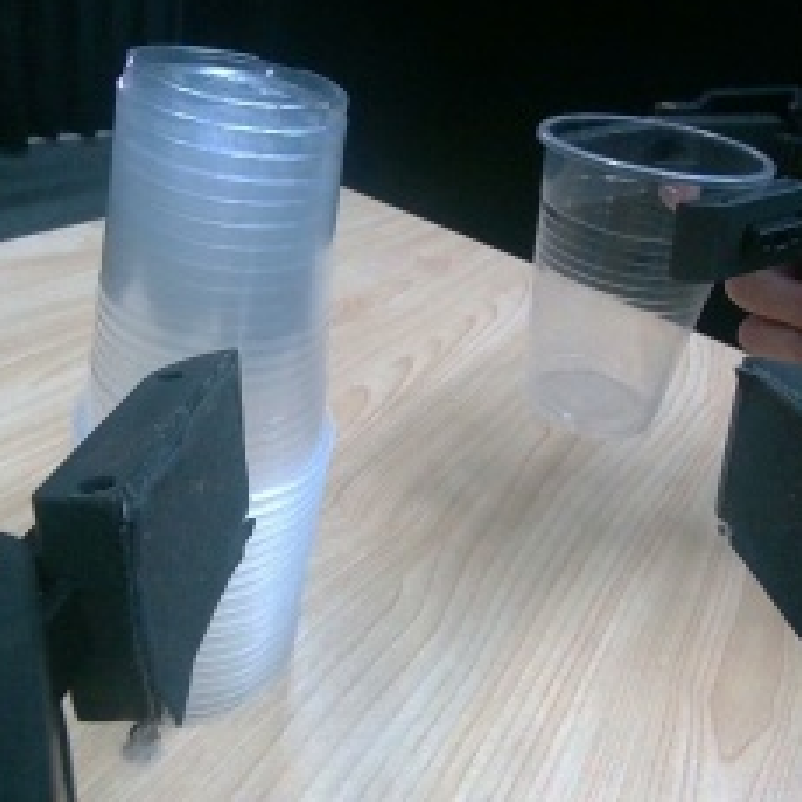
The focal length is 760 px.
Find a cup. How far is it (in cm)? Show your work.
Location: (590, 379)
Endpoints: (640, 431), (658, 120)
Span in pixels = sqrt((658 - 640)**2 + (431 - 120)**2) = 312 px
Actual span ~ 10.7 cm
Depth = focal length * actual span / span in pixels = 760 * 10.7 / 312 = 26.1 cm
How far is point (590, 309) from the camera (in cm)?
24.1
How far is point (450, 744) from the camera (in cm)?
24.2
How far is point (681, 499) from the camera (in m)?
0.387
